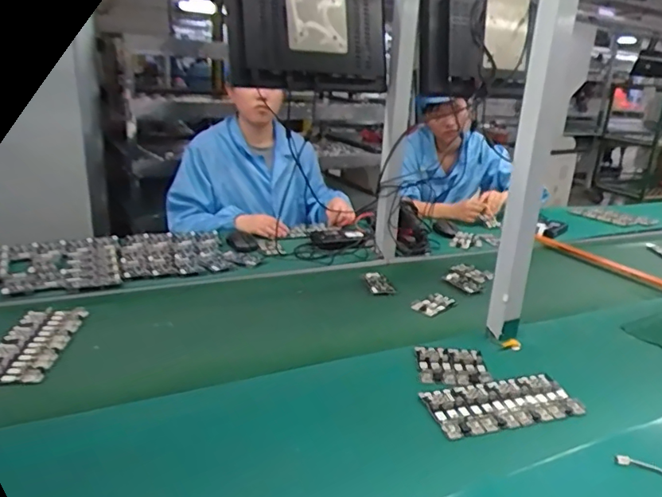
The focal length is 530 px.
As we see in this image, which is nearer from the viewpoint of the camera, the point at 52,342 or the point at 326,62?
the point at 52,342

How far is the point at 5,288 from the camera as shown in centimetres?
104.8

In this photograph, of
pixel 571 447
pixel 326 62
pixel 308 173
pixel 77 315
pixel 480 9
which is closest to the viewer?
pixel 571 447

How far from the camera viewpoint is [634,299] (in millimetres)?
1142

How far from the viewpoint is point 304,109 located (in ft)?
6.951

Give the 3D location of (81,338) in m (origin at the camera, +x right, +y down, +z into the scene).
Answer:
(-0.411, 0.148, 0.906)

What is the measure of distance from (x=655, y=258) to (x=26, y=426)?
1540 mm

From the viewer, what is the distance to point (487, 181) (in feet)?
6.214

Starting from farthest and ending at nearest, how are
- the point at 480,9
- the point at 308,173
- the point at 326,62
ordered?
the point at 308,173 → the point at 480,9 → the point at 326,62

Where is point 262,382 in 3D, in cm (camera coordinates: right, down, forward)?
(-10.0, 19.9, 79.4)

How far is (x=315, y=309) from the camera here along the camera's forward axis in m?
1.025

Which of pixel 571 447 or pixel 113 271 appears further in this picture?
pixel 113 271

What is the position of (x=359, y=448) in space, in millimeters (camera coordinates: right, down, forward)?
(40, 276, 731)

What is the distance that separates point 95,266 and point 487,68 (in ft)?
3.328

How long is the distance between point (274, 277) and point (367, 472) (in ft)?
1.879

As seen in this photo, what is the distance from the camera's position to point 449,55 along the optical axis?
1252mm

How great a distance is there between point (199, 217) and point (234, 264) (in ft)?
1.281

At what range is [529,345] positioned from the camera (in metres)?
0.927

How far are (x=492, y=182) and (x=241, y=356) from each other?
4.288 feet

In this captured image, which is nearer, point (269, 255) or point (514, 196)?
point (514, 196)

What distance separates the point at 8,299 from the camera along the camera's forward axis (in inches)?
40.30

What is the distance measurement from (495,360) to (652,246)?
0.956m

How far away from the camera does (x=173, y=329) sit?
37.87 inches
